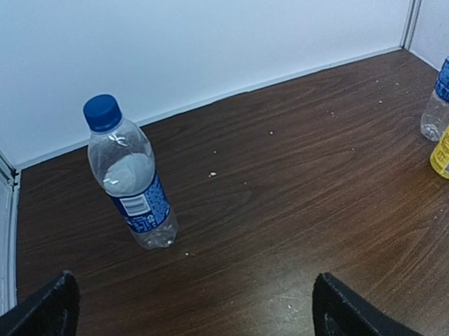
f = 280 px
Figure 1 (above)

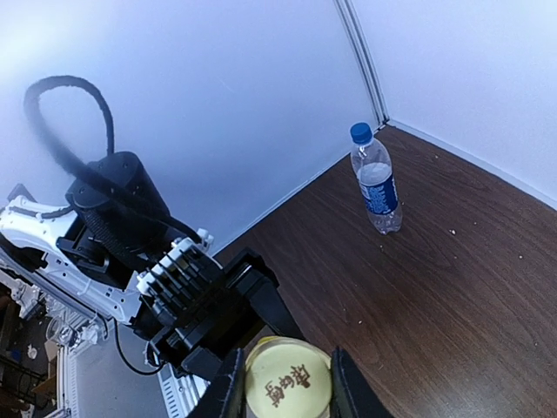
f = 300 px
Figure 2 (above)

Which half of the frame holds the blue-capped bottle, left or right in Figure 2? Right.
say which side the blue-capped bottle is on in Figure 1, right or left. Left.
